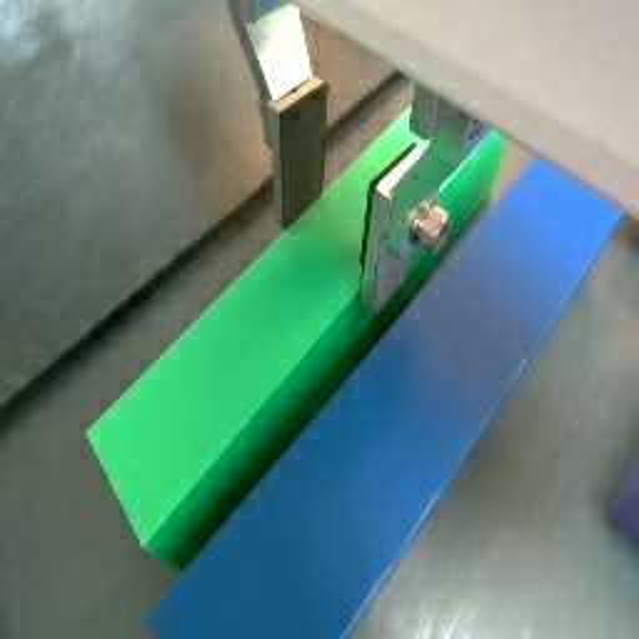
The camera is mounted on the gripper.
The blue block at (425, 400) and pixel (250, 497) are 56 mm apart.
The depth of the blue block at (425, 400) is 120 mm.
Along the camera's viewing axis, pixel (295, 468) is 113 mm out.
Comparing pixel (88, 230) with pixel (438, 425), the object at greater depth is pixel (88, 230).
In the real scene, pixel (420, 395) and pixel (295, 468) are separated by 42 mm, point to point.
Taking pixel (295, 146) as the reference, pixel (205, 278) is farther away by 46 mm.
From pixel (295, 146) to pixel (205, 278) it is 74 mm.
